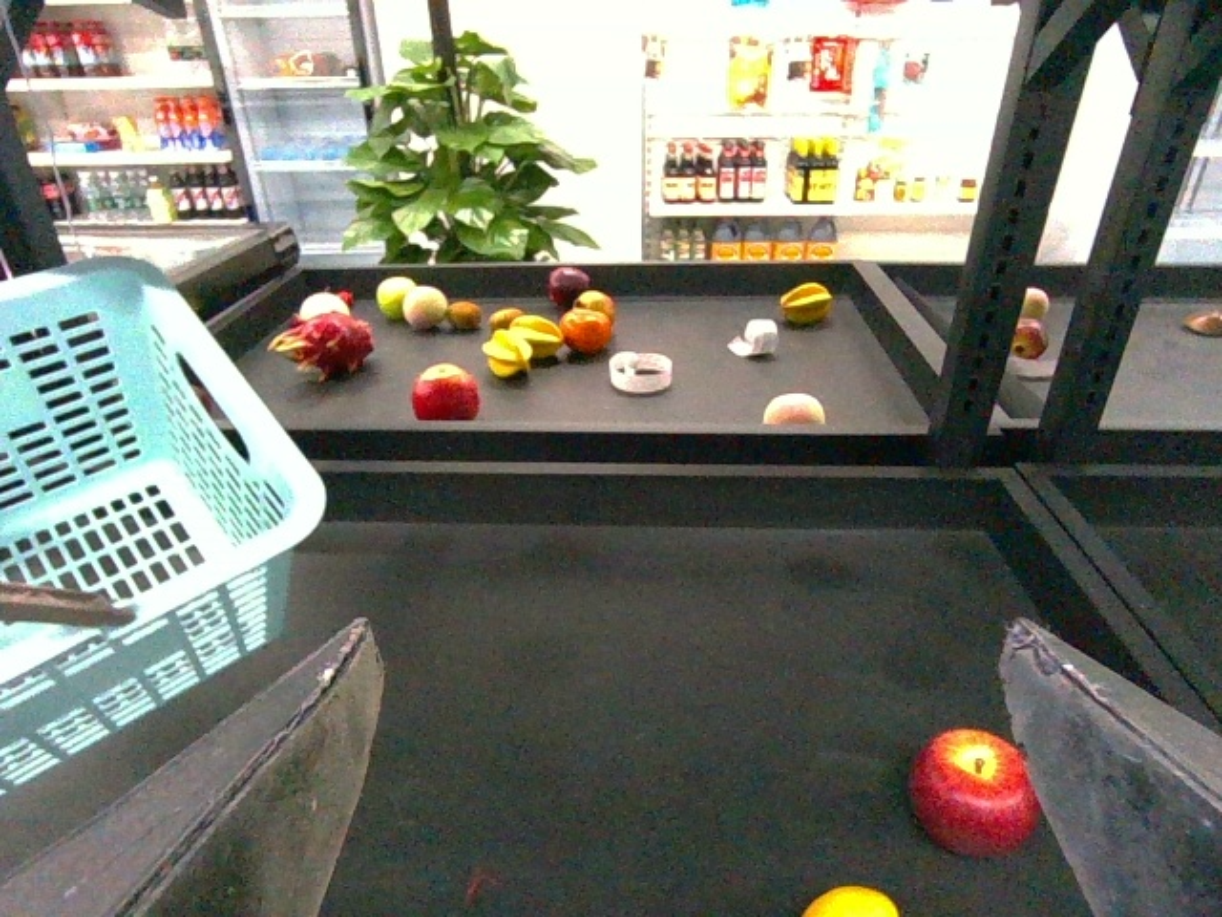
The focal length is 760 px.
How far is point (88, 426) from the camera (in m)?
0.563
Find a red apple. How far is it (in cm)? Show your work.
Location: (974, 788)
Endpoints: (974, 728), (974, 856)
Size in pixels = 856 - 728 = 128 px
True size ~ 8.1 cm
Distance = focal length * true size / size in pixels = 760 * 8.1 / 128 = 48.1 cm
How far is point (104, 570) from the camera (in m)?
0.564
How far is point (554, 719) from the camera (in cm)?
62.6
